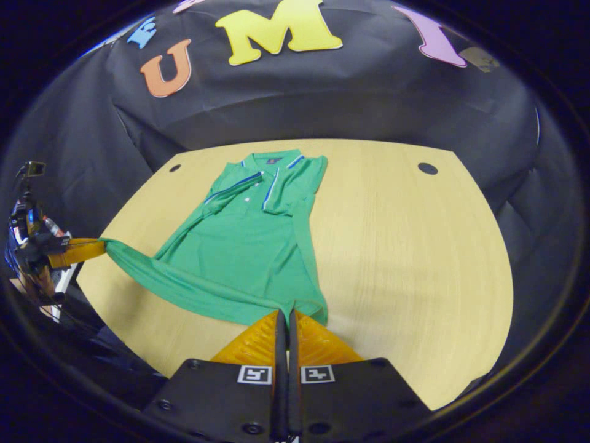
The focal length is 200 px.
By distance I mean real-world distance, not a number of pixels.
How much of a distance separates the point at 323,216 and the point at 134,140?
0.95 meters

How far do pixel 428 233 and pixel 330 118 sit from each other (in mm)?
462

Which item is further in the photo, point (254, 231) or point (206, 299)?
point (254, 231)

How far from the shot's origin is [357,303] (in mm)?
231

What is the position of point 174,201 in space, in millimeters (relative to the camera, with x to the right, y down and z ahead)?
(-340, -67, 481)

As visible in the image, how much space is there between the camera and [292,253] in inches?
11.93

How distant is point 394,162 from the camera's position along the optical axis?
1.465 ft

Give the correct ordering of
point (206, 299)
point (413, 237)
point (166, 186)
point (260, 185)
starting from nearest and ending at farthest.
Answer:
1. point (206, 299)
2. point (413, 237)
3. point (260, 185)
4. point (166, 186)

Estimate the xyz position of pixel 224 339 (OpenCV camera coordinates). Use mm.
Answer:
(-95, 185, 213)

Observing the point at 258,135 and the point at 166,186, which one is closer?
the point at 166,186

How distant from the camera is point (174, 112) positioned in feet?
1.85

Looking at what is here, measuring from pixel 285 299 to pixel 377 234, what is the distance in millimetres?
185

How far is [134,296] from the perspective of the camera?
272 mm

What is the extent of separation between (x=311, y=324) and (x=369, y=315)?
146 millimetres

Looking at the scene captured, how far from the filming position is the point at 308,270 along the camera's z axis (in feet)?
0.91

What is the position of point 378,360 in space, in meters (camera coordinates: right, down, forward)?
(0.039, 0.071, 0.062)

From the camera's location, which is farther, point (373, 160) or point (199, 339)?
point (373, 160)

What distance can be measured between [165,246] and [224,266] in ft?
0.53

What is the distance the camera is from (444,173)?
38.6 cm

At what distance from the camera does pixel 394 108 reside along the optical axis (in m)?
0.42

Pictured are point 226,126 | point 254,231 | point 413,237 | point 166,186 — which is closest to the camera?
point 413,237

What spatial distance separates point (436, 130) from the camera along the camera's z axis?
0.42m

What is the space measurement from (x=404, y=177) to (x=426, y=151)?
21.3 cm
